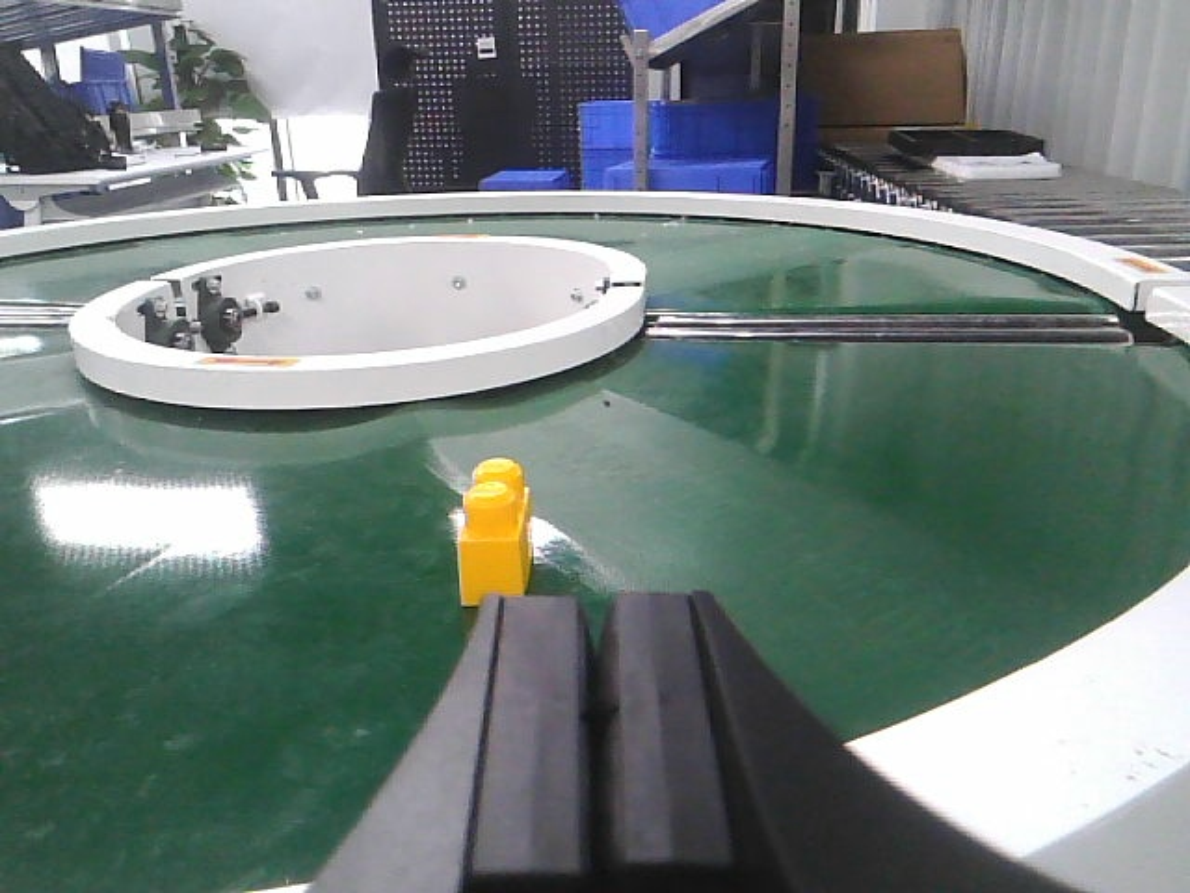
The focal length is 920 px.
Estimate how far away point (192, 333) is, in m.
1.043
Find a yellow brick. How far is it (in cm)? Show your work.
Position in the image: (495, 536)
Opposite edges: (458, 533), (530, 533)
Size in the image = 530 − 458 = 72 px
Real size ≈ 3.6 cm
Distance = focal length × real size / size in the image = 920 × 3.6 / 72 = 46.0 cm
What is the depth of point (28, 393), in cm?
80.1
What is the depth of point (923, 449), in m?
0.633
